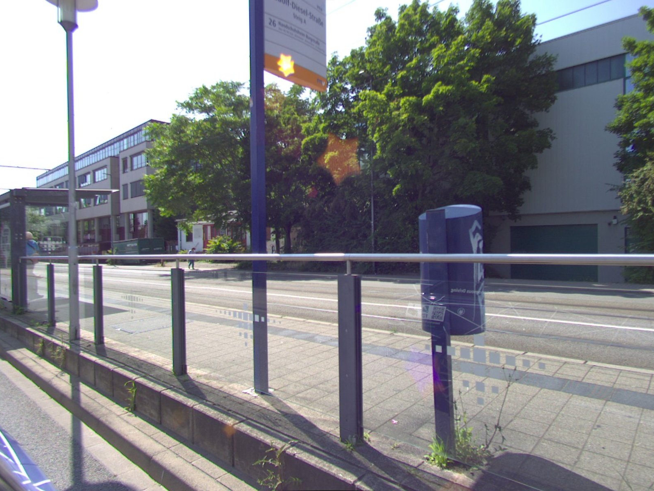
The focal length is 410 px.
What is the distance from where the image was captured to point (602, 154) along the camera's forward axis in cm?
1847

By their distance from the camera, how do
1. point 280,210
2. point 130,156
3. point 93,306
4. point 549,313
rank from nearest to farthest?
point 549,313
point 93,306
point 280,210
point 130,156

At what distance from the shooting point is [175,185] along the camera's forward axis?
79.0 ft

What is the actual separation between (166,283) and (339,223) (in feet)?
29.7

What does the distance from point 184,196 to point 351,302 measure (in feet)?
65.2

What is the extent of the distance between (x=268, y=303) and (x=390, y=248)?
731 centimetres

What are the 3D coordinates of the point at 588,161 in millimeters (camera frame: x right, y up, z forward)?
(12188, 3820, 18848)

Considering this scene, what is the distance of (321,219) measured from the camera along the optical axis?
21419 millimetres

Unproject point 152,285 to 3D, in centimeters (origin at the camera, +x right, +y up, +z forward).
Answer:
(-625, -140, 1470)

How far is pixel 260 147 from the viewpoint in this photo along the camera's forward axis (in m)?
3.04

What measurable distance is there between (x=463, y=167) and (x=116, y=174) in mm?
58044

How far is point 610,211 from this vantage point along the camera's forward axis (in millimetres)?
18409

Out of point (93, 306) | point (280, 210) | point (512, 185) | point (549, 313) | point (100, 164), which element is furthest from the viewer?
point (100, 164)

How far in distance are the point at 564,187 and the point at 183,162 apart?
21.9 m

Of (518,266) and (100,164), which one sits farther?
(100,164)

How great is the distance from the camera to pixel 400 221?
18.4m

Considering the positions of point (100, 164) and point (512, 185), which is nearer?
point (512, 185)

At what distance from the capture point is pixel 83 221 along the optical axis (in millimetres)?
71473

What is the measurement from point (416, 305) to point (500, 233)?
52.2 feet

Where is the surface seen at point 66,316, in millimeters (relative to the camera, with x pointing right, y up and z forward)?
(-4451, -1186, 7015)

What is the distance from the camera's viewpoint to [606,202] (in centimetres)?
1839

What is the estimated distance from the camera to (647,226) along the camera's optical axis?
13498mm
